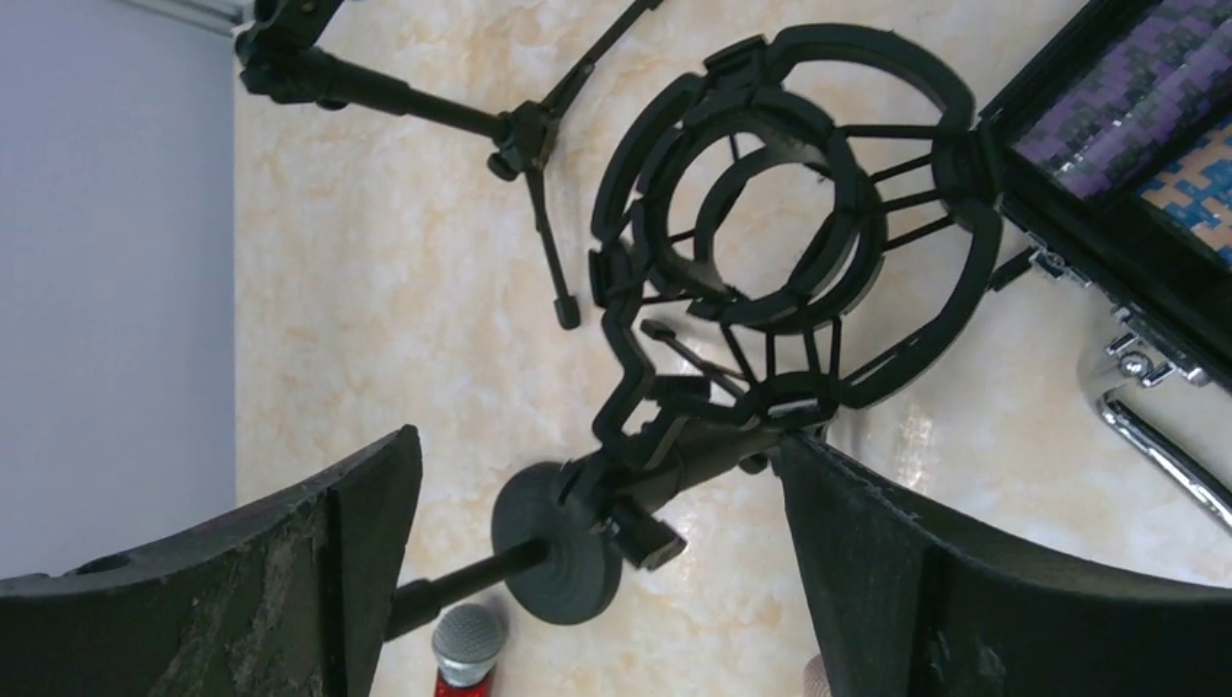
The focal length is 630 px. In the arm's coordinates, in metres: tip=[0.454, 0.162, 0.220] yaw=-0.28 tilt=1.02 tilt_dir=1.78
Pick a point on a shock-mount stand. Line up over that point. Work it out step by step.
Shock-mount stand: at (292, 73)
Spot straight below the gripper: (851, 392)
Error right in the picture ~ -0.182 m
Error up in the picture ~ 0.138 m
Picture right, in the arm's axes = (cos(yaw), sin(yaw)) = (cos(-0.28), sin(-0.28)) = (0.961, -0.276)
Picture up, in the arm's axes = (-sin(yaw), cos(yaw)) = (0.276, 0.961)
Move = error right * picture right + error up * picture up = -0.182 * (0.961, -0.276) + 0.138 * (0.276, 0.961) = (-0.137, 0.183) m
New position = tip + move = (0.454, 0.162) + (-0.137, 0.183) = (0.317, 0.345) m
Distance to move = sqrt((-0.137)**2 + 0.183**2) = 0.229 m
Already lined up (within 0.02 m)? 0.229 >= 0.02, so no
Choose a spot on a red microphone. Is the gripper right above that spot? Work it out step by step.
Red microphone: at (468, 635)
Spot straight below the gripper: (851, 392)
Error right in the picture ~ -0.255 m
Error up in the picture ~ -0.185 m
Picture right, in the arm's axes = (cos(yaw), sin(yaw)) = (cos(-0.28), sin(-0.28)) = (0.961, -0.276)
Picture up, in the arm's axes = (-sin(yaw), cos(yaw)) = (0.276, 0.961)
Move = error right * picture right + error up * picture up = -0.255 * (0.961, -0.276) + (-0.185) * (0.276, 0.961) = (-0.296, -0.107) m
New position = tip + move = (0.454, 0.162) + (-0.296, -0.107) = (0.158, 0.055) m
Distance to move = sqrt((-0.296)**2 + (-0.107)**2) = 0.315 m
Lined up (within 0.02 m)? 0.315 >= 0.02, so no
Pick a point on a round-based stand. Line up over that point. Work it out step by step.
Round-based stand: at (562, 591)
Spot straight below the gripper: (851, 392)
Error right in the picture ~ -0.181 m
Error up in the picture ~ -0.141 m
Picture right, in the arm's axes = (cos(yaw), sin(yaw)) = (cos(-0.28), sin(-0.28)) = (0.961, -0.276)
Picture up, in the arm's axes = (-sin(yaw), cos(yaw)) = (0.276, 0.961)
Move = error right * picture right + error up * picture up = -0.181 * (0.961, -0.276) + (-0.141) * (0.276, 0.961) = (-0.213, -0.086) m
New position = tip + move = (0.454, 0.162) + (-0.213, -0.086) = (0.241, 0.076) m
Distance to move = sqrt((-0.213)**2 + (-0.086)**2) = 0.230 m
Already lined up (within 0.02 m)? 0.230 >= 0.02, so no
